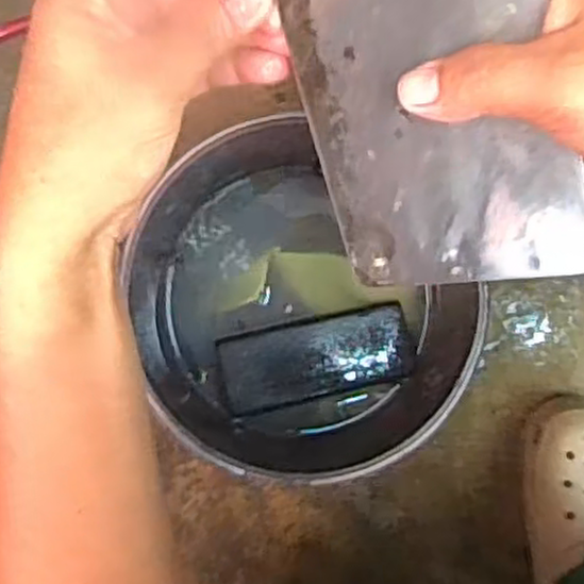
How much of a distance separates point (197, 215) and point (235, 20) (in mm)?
307

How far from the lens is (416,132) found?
12.15 inches

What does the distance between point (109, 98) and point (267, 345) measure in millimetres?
333

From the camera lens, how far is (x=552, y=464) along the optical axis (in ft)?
2.229

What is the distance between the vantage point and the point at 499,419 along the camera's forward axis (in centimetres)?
71.1

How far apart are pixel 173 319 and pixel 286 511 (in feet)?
0.793

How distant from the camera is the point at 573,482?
67.3 cm

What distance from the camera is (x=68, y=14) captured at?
0.927 feet

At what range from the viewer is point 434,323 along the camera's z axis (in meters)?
0.592

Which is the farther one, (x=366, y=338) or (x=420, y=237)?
(x=366, y=338)

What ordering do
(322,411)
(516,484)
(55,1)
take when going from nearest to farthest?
(55,1)
(322,411)
(516,484)

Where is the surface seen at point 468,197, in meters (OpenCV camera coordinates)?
(0.069, -0.037, 0.312)

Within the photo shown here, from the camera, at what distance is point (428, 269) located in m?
0.331

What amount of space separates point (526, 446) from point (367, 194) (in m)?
0.470

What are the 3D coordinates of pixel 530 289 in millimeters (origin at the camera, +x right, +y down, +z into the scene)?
(215, -2, 715)

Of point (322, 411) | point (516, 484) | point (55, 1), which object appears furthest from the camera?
point (516, 484)

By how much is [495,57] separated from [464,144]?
0.039 metres

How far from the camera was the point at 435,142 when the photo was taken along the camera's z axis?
0.307 metres

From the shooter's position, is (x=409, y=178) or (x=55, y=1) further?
(x=409, y=178)

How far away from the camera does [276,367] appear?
0.593 meters

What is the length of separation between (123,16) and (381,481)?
1.720 ft

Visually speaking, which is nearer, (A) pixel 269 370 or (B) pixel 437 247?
(B) pixel 437 247

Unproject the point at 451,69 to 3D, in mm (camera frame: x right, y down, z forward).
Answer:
(56, -78, 282)
